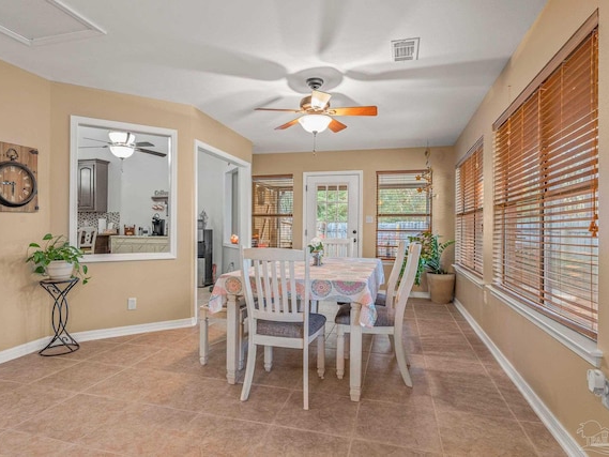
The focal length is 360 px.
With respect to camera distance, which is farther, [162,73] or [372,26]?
[162,73]

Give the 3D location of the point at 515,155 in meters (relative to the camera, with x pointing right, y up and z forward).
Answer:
(1.63, 0.56, 2.85)

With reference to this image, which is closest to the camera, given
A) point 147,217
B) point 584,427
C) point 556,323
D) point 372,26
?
point 584,427

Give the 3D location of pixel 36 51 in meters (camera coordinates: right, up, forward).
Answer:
(-2.09, 1.38, 2.76)

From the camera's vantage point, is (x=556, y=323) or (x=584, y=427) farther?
(x=556, y=323)

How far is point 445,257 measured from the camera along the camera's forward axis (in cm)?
571

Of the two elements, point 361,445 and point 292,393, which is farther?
point 292,393

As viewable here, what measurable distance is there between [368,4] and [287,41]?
64 centimetres

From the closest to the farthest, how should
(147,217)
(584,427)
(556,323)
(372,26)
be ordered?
(584,427), (556,323), (372,26), (147,217)

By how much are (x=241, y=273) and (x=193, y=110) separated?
245 centimetres

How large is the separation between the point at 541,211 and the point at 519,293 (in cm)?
67

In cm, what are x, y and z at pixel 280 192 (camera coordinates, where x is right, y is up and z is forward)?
(-42, 64, 637)

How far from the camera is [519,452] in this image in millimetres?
1828

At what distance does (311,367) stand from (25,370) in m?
2.21

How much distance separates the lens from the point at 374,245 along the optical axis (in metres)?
6.00

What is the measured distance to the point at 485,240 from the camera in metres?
3.57

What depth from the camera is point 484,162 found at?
3.69m

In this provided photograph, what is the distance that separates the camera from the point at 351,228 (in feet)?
19.9

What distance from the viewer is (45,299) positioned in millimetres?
3276

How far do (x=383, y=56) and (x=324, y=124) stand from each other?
714 mm

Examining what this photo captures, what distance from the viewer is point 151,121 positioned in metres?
3.74

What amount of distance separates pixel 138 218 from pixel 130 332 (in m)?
3.39

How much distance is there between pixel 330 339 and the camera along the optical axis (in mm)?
3609
